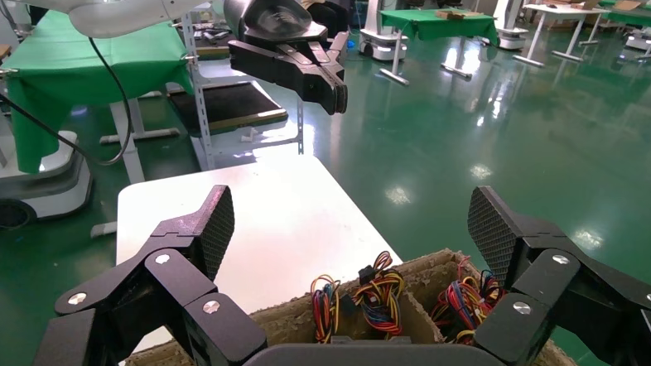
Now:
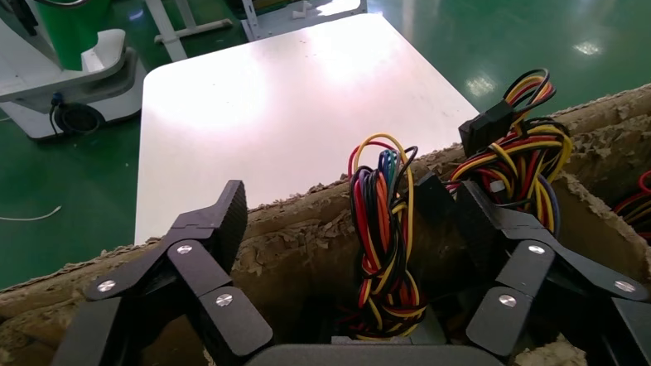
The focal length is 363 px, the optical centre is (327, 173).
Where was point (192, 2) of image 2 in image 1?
[142, 108]
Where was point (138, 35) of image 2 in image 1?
[80, 132]
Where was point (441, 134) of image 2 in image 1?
[357, 255]
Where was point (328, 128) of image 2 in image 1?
[275, 247]
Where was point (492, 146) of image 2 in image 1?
[370, 281]
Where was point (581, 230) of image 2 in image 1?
[413, 320]
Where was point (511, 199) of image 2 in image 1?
[380, 305]
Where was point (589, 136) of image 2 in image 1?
[418, 274]
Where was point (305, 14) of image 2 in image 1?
[251, 139]
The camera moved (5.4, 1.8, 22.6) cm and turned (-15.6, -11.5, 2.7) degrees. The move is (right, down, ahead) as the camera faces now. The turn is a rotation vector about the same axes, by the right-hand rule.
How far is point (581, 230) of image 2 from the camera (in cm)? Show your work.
Match in image 1: (413, 320)
Lens distortion: small
Corrected for the turn = (413, 320) rotated by (15.6, 11.5, -2.7) degrees = (491, 214)
Parallax in x = 491 - 581 = -90 px
Pixels from centre = 491 - 327 = 164 px
Depth = (focal length * move right - pixels from centre * move ahead) / parallax = (363 * 5.4 - 164 * 22.6) / (-90) = (1960.2 - 3706.4) / (-90) = -1746.2 / (-90) = 19.4 cm
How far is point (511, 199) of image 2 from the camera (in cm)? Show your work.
Match in image 1: (380, 305)
Lens distortion: small
Corrected for the turn = (380, 305) rotated by (15.6, 11.5, -2.7) degrees = (457, 200)
Parallax in x = 457 - 511 = -54 px
Pixels from centre = 457 - 327 = 130 px
Depth = (focal length * move right - pixels from centre * move ahead) / parallax = (363 * 5.4 - 130 * 22.6) / (-54) = (1960.2 - 2938) / (-54) = -977.8 / (-54) = 18.1 cm
